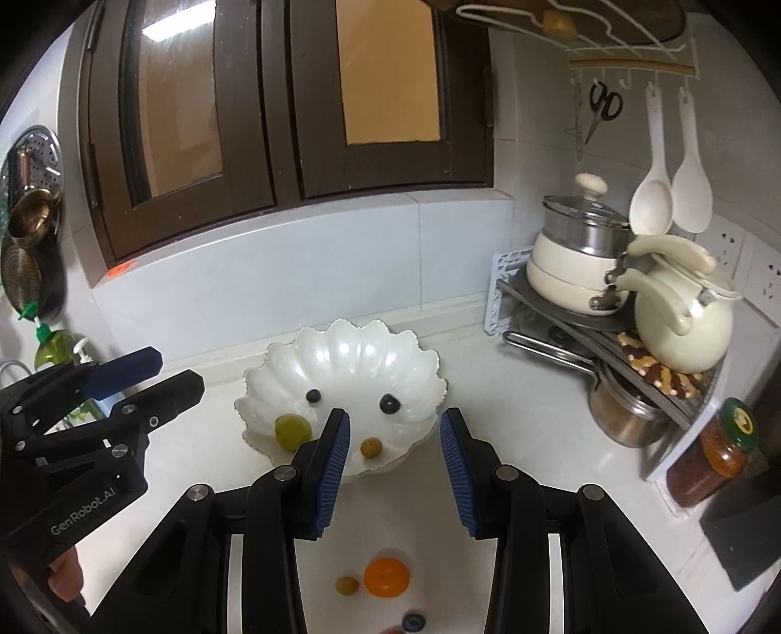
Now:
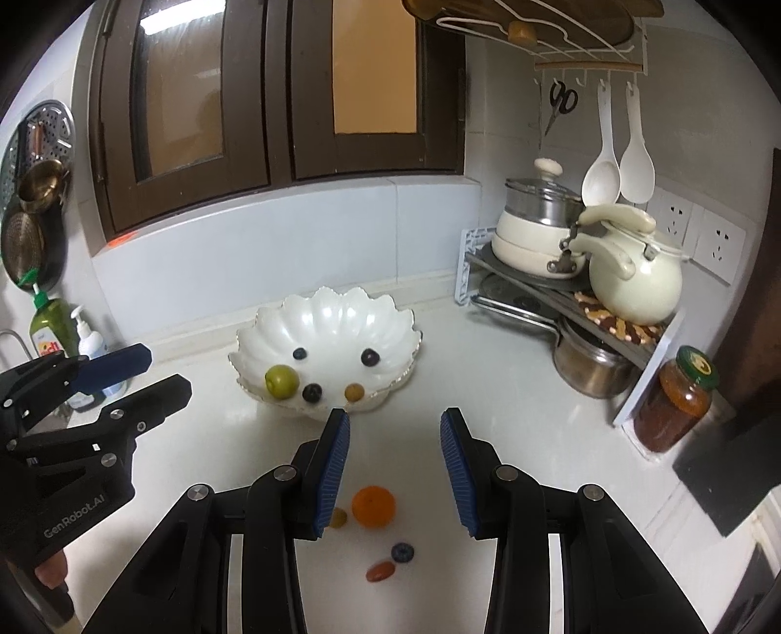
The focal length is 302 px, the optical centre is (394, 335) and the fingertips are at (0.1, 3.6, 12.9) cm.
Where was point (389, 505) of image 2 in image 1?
[403, 578]
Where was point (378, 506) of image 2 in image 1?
[391, 579]
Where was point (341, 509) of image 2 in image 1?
[353, 578]
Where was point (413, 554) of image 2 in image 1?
[424, 624]
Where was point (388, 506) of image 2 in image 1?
[402, 579]
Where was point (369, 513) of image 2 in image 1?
[382, 585]
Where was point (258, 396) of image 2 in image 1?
[267, 453]
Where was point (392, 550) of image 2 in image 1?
[403, 621]
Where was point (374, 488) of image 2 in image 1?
[388, 560]
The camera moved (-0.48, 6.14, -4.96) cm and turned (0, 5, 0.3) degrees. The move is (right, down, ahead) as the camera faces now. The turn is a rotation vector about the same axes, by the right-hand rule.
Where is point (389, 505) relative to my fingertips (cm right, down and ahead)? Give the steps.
Match in image 1: (403, 578)
Lens distortion: too large to triangulate
Depth: about 26.3 cm
Right of the camera: about -0.5 cm
Down from the camera: about 16.8 cm
Offset = (right, down, depth) - fingertips = (-0.5, 16.8, 26.3) - (0.1, 3.6, 12.9) = (-0.6, 13.2, 13.4) cm
Between the fingers? no
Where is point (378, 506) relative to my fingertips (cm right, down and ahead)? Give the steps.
Match in image 1: (391, 579)
Lens distortion: too large to triangulate
Depth: about 26.0 cm
Right of the camera: about -1.6 cm
Down from the camera: about 16.7 cm
Offset = (right, down, depth) - fingertips = (-1.6, 16.7, 26.0) - (0.1, 3.6, 12.9) = (-1.7, 13.1, 13.1) cm
Between the fingers? no
